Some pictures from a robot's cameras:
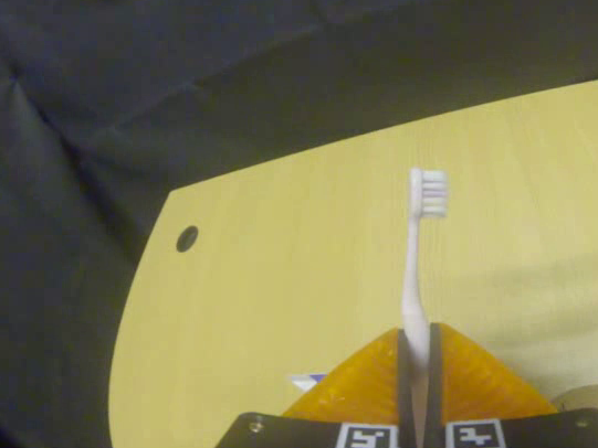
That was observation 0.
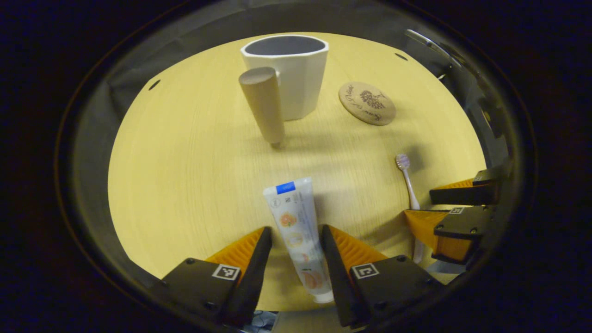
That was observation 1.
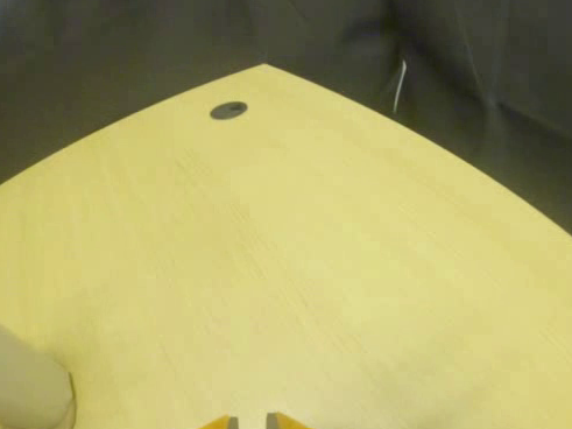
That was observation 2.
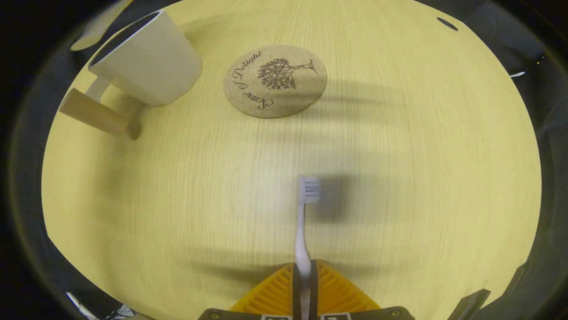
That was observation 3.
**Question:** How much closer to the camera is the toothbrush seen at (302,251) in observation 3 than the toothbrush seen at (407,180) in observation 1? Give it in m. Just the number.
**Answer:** 0.032

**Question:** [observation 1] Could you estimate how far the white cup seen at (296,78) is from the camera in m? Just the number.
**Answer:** 0.105

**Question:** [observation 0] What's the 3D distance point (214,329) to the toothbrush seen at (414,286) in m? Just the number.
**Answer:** 0.355

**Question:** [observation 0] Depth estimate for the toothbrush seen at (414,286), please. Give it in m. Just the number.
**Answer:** 0.140

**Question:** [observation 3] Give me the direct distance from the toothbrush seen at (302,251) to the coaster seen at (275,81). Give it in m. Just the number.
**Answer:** 0.151

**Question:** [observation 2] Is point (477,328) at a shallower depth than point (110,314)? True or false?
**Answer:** True

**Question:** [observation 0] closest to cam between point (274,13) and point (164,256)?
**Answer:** point (274,13)

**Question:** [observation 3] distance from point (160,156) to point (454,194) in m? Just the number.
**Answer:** 0.267

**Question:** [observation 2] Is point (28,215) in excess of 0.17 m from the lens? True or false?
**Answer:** True

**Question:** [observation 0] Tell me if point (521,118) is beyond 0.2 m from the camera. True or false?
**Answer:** True

